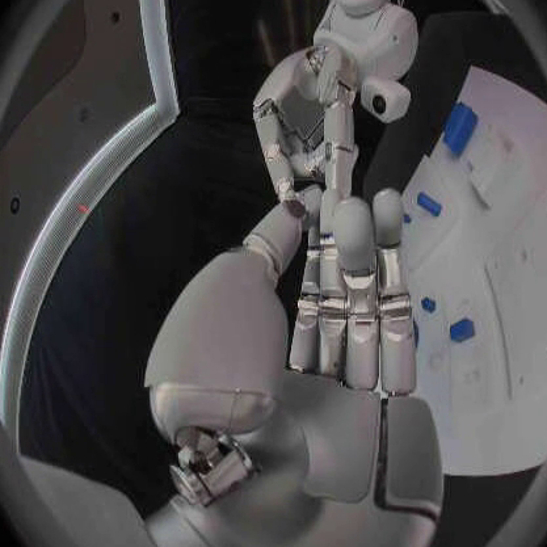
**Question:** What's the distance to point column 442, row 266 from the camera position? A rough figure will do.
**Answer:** Roughly 7 inches.

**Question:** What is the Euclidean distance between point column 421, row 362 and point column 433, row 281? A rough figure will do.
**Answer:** 4 inches or so.

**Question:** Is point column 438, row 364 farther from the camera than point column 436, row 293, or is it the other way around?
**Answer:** Point column 436, row 293, it's more distant.

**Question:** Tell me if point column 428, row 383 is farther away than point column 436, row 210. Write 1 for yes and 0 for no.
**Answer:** 0

